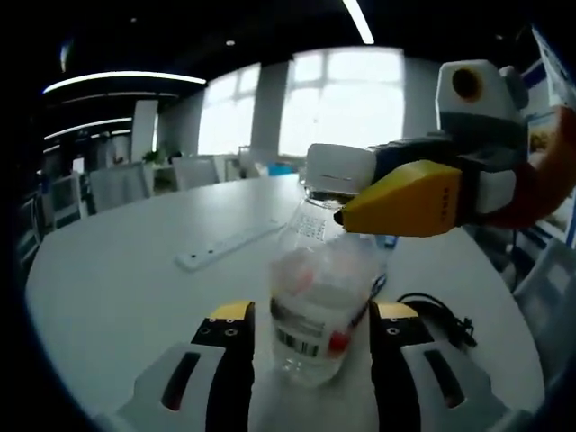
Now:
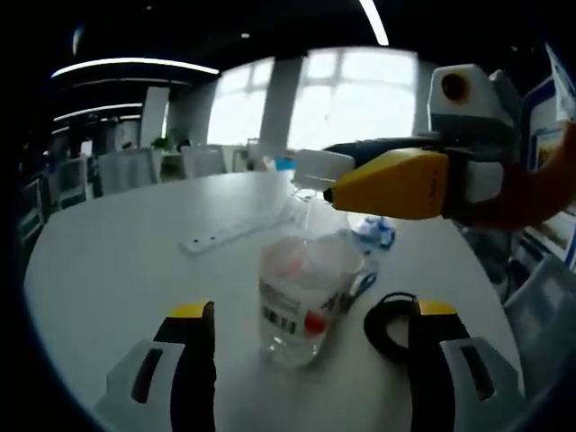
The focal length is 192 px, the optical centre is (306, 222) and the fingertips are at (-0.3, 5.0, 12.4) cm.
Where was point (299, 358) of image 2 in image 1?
[320, 376]
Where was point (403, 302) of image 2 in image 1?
[417, 304]
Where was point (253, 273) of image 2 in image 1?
[257, 286]
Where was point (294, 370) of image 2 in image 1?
[316, 388]
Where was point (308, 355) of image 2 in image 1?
[329, 371]
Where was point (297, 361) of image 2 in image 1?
[319, 379]
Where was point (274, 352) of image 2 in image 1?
[290, 372]
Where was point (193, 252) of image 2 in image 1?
[191, 268]
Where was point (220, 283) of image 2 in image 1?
[222, 300]
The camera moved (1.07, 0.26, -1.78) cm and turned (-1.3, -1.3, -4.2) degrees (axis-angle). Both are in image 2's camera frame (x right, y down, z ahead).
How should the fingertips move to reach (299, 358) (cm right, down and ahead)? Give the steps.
Match in image 1: (320, 376)
Lens distortion: too large to triangulate
Estimated depth ≈ 13.8 cm
Right of the camera ≈ -0.6 cm
Down from the camera ≈ 12.1 cm
Offset = (right, down, depth) - fingertips = (-0.6, 12.1, 13.8) - (-0.3, 5.0, 12.4) = (-0.3, 7.1, 1.4) cm
Would closing now pinch that exact spot? no
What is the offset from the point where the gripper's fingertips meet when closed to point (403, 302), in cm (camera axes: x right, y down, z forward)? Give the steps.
Match in image 1: (417, 304)
Lens distortion: too large to triangulate
Estimated depth ≈ 22.8 cm
Right of the camera ≈ 13.7 cm
Down from the camera ≈ 11.4 cm
Offset = (right, down, depth) - fingertips = (13.7, 11.4, 22.8) - (-0.3, 5.0, 12.4) = (14.0, 6.4, 10.4) cm
Would closing now pinch that exact spot? no
